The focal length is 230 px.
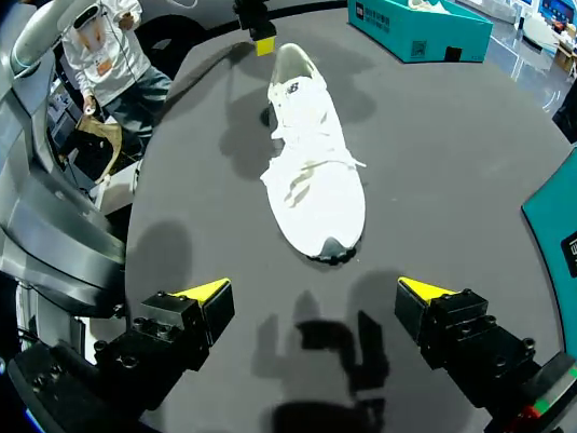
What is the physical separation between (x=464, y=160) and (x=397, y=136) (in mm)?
111

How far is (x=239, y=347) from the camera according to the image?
22.4cm

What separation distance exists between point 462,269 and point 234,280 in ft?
0.873

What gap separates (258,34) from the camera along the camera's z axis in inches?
7.64

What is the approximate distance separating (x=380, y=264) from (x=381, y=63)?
444 millimetres

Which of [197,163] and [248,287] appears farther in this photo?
[197,163]

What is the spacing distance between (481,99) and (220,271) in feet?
1.859

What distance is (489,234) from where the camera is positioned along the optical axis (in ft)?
0.669

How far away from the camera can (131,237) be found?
1.083ft

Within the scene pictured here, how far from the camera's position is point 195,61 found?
2.070 feet

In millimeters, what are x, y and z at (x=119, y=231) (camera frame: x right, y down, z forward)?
(-591, 63, 634)

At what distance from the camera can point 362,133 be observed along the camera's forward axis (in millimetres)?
315

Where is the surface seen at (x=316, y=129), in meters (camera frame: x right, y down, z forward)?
(0.028, -0.089, 0.221)

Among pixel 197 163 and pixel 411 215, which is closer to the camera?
pixel 411 215

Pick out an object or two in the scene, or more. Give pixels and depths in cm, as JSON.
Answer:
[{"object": "shoe", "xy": [310, 179], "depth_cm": 21.0}]

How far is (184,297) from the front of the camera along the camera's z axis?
8.3 cm

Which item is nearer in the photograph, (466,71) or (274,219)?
(274,219)

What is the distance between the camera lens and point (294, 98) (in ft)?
0.767
